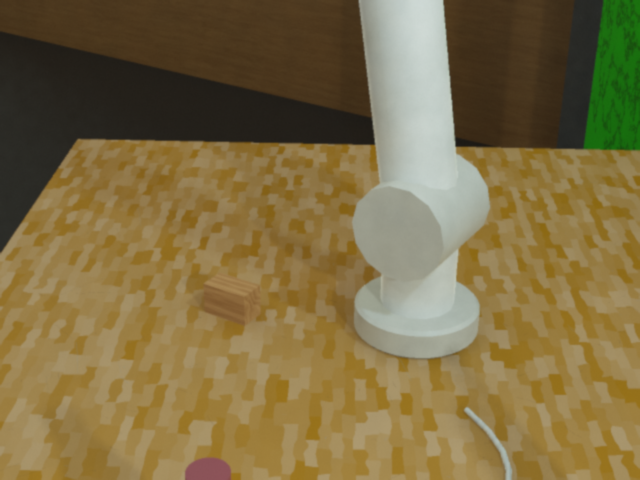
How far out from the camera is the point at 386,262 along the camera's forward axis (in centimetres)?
106.7

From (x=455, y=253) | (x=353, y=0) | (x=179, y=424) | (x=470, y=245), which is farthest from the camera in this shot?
(x=353, y=0)

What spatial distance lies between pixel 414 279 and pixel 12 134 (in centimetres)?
287.8

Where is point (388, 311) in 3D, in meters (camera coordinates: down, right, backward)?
(0.078, 0.075, -1.115)

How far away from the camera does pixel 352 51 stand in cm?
376.5

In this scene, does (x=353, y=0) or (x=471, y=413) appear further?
(x=353, y=0)

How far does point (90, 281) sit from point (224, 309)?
192mm

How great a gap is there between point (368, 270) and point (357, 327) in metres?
0.154

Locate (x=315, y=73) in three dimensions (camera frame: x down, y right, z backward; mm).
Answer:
(-638, -17, -3898)

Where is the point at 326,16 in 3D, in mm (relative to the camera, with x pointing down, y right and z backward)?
(-829, 24, -3772)

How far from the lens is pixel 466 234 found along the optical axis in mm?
1075

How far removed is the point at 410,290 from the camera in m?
1.087

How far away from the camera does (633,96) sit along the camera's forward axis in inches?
80.69

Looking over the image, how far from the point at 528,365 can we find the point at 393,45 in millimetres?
370

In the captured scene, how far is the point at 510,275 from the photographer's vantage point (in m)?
1.263

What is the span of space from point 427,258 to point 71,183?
67.5 cm

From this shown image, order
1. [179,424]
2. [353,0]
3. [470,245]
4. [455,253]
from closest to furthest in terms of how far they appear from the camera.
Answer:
[179,424], [455,253], [470,245], [353,0]

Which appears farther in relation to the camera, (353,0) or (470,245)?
(353,0)

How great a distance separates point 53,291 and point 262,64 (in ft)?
9.551

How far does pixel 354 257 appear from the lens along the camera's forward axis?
4.273 ft

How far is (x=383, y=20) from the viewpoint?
97.9cm

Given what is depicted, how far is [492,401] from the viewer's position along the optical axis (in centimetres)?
102.8
